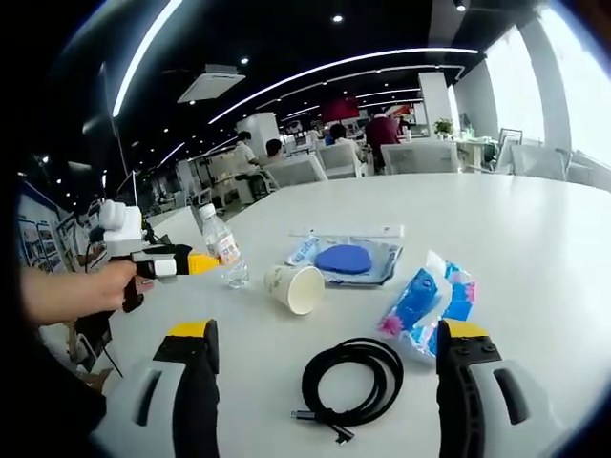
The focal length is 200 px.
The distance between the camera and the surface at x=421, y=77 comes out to 3.57 m.
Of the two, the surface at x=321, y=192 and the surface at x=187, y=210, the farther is the surface at x=187, y=210.
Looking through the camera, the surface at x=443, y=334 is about 0.08 m away.
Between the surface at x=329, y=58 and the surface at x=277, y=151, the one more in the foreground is the surface at x=277, y=151.
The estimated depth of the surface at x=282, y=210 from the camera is 0.81 m.
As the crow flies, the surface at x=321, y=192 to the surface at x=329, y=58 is 3.82 m.
